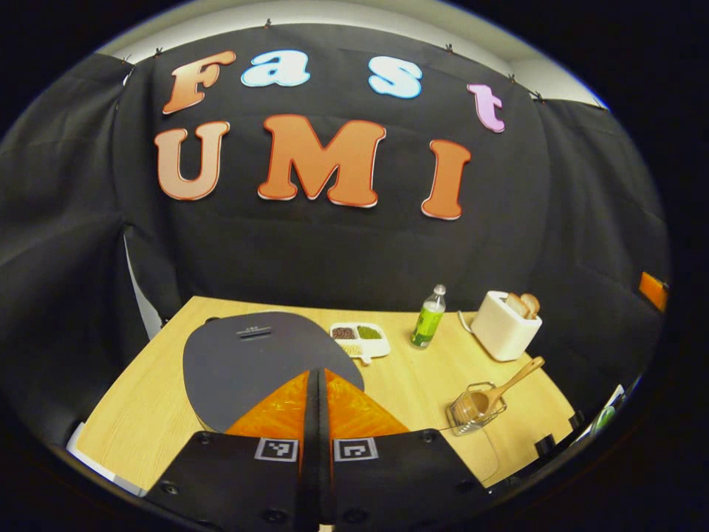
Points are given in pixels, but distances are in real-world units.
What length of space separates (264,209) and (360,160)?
344 millimetres

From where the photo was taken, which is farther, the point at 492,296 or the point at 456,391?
the point at 492,296

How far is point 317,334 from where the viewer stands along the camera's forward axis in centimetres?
34.9

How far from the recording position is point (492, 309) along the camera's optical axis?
0.662 m

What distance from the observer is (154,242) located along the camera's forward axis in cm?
72.1

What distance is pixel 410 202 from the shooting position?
721 millimetres

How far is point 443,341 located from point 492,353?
0.173 metres

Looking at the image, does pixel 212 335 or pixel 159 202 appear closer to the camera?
pixel 212 335

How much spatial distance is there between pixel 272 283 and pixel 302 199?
0.342 metres

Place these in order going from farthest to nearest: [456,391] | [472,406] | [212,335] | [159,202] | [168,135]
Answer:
1. [159,202]
2. [168,135]
3. [456,391]
4. [472,406]
5. [212,335]

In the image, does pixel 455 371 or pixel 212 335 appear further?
pixel 455 371

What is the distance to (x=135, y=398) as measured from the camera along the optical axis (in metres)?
0.255

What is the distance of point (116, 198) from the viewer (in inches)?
21.82

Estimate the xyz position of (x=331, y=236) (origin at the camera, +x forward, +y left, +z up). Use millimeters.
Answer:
(737, 72, 105)

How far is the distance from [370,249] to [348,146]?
1.231 ft

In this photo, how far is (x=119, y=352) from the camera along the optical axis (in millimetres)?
569

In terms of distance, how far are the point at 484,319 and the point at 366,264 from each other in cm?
46.0

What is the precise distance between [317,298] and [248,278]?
26.2cm

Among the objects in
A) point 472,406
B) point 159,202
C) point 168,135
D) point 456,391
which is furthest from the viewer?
point 159,202

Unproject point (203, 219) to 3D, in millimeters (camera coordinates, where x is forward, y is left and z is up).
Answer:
(668, 505, 186)

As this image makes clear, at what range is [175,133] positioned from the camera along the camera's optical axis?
0.521 m

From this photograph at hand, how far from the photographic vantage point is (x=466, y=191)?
0.726 metres

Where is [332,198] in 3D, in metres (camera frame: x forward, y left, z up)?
(0.688, 0.061, 0.233)
